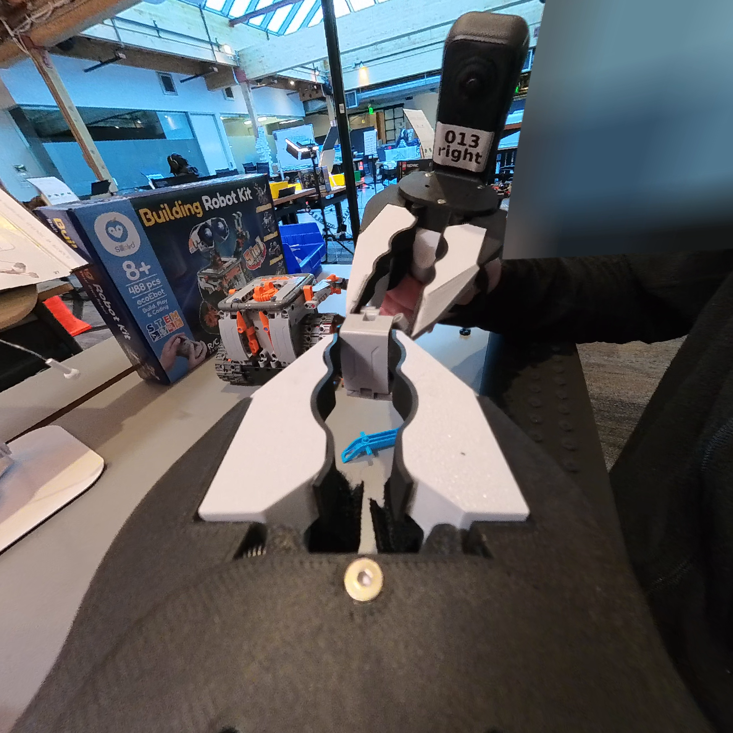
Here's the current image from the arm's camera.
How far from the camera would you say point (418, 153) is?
453.2 centimetres
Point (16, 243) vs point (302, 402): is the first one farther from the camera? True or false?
True
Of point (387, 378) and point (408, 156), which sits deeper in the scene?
Point (408, 156)
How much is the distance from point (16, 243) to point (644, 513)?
56.7 centimetres
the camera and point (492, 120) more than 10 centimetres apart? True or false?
True
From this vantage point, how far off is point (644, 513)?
21.1 centimetres
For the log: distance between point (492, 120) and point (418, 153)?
530.9 centimetres
